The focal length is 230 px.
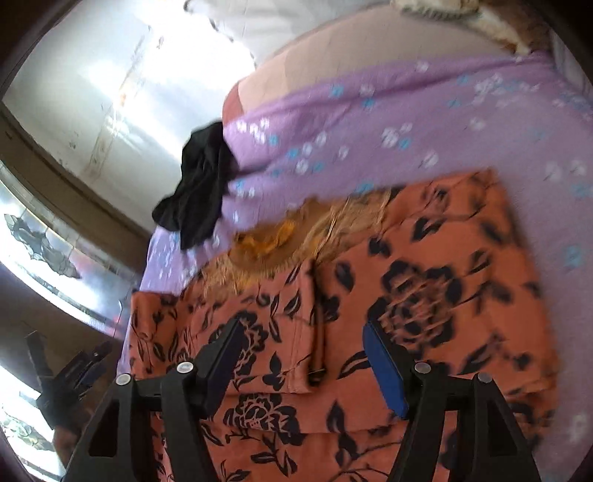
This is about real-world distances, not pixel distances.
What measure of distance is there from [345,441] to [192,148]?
2.270ft

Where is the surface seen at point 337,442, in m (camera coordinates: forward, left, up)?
(0.119, -0.025, -0.124)

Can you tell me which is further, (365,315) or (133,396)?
(365,315)

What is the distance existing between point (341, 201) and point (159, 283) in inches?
19.23

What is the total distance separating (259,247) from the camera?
280 millimetres

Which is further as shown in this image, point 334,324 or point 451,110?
point 451,110

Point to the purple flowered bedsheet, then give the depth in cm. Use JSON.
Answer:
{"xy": [407, 111], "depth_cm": 26.3}

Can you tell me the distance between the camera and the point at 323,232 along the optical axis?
0.725 feet

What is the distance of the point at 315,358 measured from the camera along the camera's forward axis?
15.9cm

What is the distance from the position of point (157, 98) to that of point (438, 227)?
90.4 cm

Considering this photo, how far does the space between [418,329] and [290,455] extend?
0.134m

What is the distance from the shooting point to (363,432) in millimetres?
115

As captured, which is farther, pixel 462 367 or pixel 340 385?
pixel 340 385

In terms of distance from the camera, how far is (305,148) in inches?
13.34

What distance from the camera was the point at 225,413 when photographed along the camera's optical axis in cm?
17.6

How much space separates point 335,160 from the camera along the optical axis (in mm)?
307

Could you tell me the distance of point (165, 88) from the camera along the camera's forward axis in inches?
19.80

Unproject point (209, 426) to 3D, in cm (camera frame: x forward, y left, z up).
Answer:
(18.0, 9.6, -17.5)
